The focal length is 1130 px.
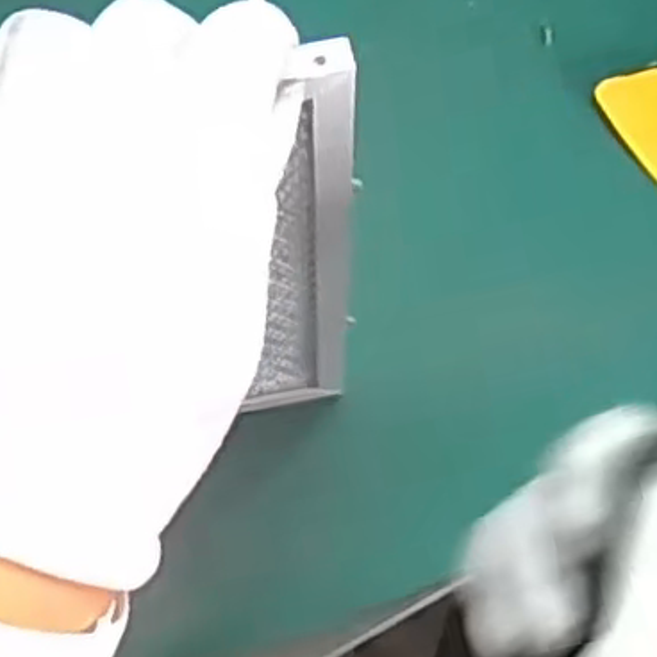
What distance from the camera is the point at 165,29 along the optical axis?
0.863 ft

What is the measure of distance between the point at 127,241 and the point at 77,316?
22 millimetres

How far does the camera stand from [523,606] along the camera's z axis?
1.071 feet

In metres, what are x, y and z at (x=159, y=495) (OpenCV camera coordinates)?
(-0.042, 0.041, 0.282)

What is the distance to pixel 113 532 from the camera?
0.278m

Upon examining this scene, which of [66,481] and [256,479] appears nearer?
[66,481]

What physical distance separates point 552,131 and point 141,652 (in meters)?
0.317

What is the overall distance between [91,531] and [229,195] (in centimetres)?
8.8

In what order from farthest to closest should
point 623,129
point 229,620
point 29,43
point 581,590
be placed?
point 623,129 > point 229,620 > point 581,590 > point 29,43

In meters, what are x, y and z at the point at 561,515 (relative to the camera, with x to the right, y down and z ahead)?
(0.066, 0.052, 0.326)

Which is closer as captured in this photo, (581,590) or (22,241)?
(22,241)

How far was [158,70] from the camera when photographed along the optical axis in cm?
26.3

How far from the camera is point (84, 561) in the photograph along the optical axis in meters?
0.276

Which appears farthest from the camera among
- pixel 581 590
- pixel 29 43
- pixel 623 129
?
pixel 623 129

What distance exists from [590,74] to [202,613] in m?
0.328

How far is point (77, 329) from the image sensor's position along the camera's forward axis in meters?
0.272

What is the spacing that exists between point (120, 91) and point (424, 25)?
1.175ft

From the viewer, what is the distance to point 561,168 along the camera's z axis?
571mm

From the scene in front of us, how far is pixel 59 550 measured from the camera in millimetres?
275

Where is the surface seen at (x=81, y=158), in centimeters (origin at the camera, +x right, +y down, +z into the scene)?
(-5.9, -4.0, 26.2)

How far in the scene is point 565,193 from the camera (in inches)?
22.54

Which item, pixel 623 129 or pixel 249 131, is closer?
pixel 249 131

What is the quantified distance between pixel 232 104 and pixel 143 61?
0.078 feet
